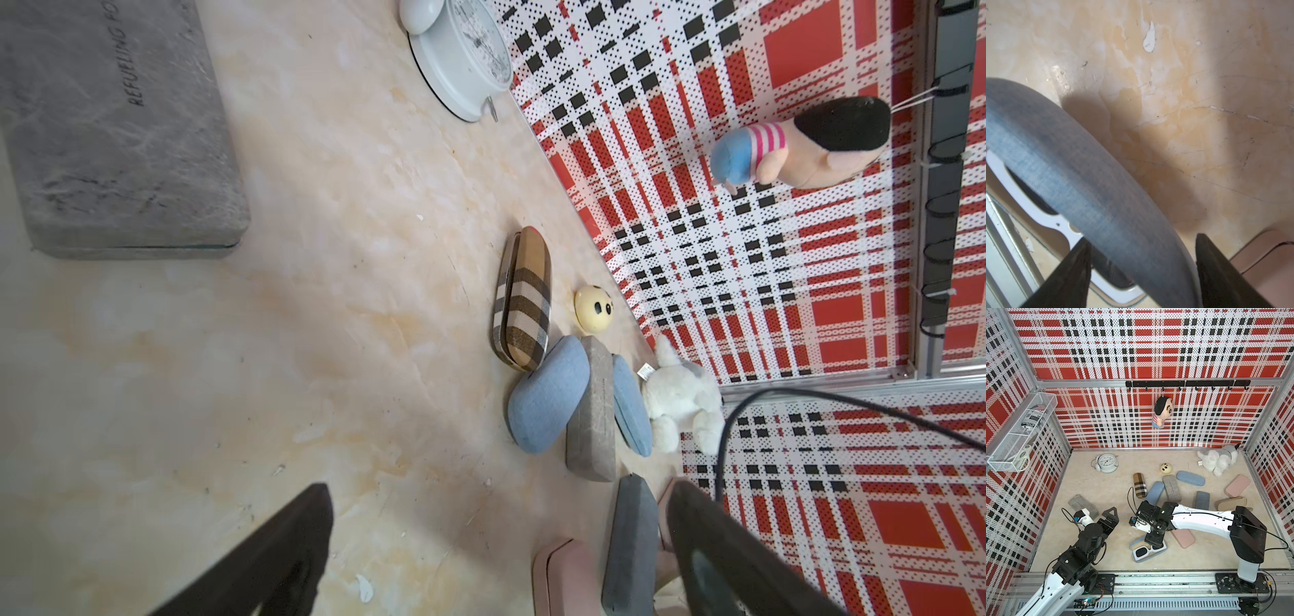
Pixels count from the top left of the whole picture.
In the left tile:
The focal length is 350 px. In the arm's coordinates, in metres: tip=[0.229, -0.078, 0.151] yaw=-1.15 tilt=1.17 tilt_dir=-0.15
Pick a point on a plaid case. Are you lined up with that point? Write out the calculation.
Plaid case: at (525, 297)
Going straight down, the gripper lands at: (274, 487)
Offset right in the image ≈ 0.171 m
Offset up in the image ≈ 0.148 m
Image right, in the arm's axes = (cos(yaw), sin(yaw)) = (cos(-1.15), sin(-1.15)) = (0.408, -0.913)
Image up, in the arm's axes = (-sin(yaw), cos(yaw)) = (0.913, 0.408)
Move = offset right * image right + offset up * image up = 0.171 * (0.408, -0.913) + 0.148 * (0.913, 0.408) = (0.205, -0.096) m
New position = tip + move = (0.229, -0.078) + (0.205, -0.096) = (0.434, -0.174) m
Length of the move = sqrt(0.205^2 + (-0.096)^2) = 0.226 m
Lined up (within 0.02 m)? 0.226 >= 0.02, so no
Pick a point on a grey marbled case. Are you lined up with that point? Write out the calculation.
Grey marbled case: at (118, 134)
Going straight down, the gripper lands at: (274, 487)
Offset right in the image ≈ -0.098 m
Offset up in the image ≈ 0.118 m
Image right, in the arm's axes = (cos(yaw), sin(yaw)) = (cos(-1.15), sin(-1.15)) = (0.408, -0.913)
Image up, in the arm's axes = (-sin(yaw), cos(yaw)) = (0.913, 0.408)
Move = offset right * image right + offset up * image up = -0.098 * (0.408, -0.913) + 0.118 * (0.913, 0.408) = (0.068, 0.138) m
New position = tip + move = (0.229, -0.078) + (0.068, 0.138) = (0.297, 0.060) m
Length of the move = sqrt(0.068^2 + 0.138^2) = 0.154 m
Lined up (within 0.02 m)? 0.154 >= 0.02, so no
